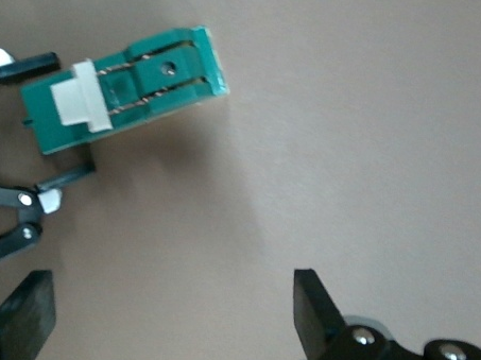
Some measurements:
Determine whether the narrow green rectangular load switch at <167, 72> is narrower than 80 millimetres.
Yes.
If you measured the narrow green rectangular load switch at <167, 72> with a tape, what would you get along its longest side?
125 millimetres.
